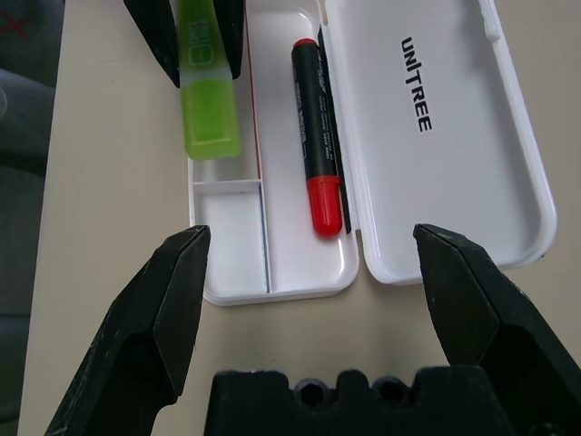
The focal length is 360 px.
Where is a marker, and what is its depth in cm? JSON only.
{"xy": [323, 182], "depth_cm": 19.9}
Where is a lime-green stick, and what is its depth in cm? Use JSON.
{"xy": [209, 104], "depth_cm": 16.4}
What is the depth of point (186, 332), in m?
0.10
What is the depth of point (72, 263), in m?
0.18
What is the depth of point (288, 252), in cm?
19.7
